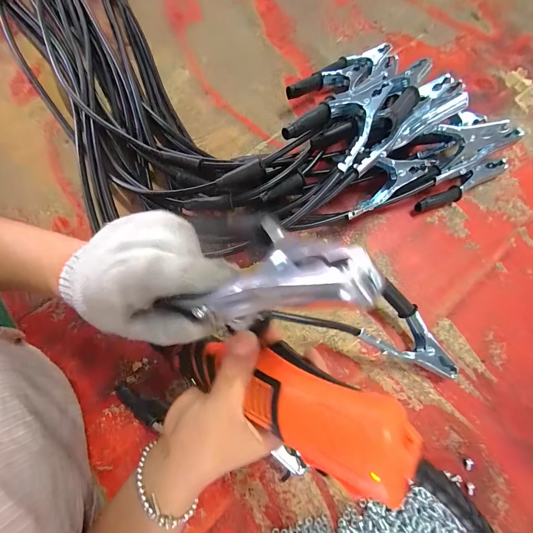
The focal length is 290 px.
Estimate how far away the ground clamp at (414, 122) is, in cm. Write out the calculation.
Endpoints: (354, 165), (467, 93)
Physical size ≈ 16.2 cm
Size in pixels = sqrt((467 - 354)^2 + (165 - 93)^2) = 134 px
Depth = focal length * physical size / size in pixels = 290 * 16.2 / 134 = 35.1 cm
